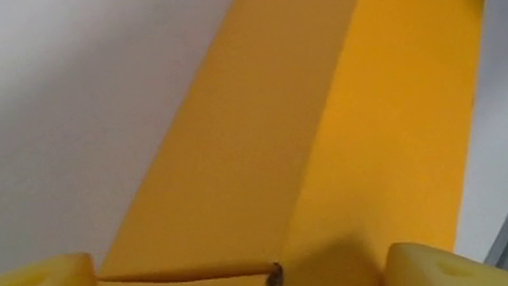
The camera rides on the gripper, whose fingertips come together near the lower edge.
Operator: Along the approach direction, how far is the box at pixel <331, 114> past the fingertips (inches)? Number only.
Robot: 0.9
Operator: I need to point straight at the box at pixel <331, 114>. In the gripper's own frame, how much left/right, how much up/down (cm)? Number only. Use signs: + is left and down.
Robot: -2.0, -2.1
